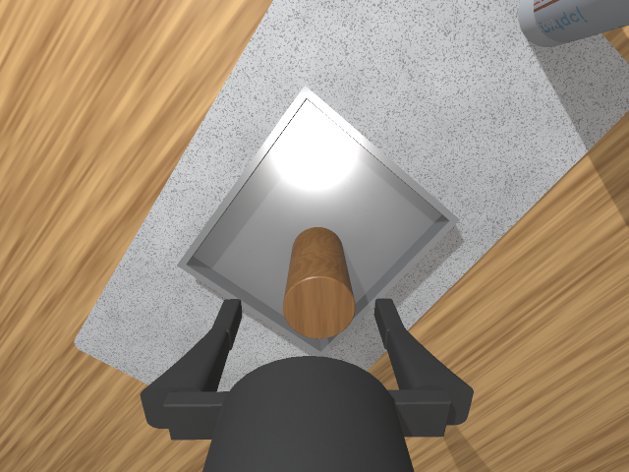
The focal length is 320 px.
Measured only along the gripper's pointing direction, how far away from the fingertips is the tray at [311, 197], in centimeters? Approximately 8.1cm
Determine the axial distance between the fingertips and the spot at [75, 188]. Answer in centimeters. Approximately 8.9cm
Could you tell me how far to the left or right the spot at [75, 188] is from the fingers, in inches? Left 6.8in
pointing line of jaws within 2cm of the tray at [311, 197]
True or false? False
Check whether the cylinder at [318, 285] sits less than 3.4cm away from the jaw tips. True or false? True
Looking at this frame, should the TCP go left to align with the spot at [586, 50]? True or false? False
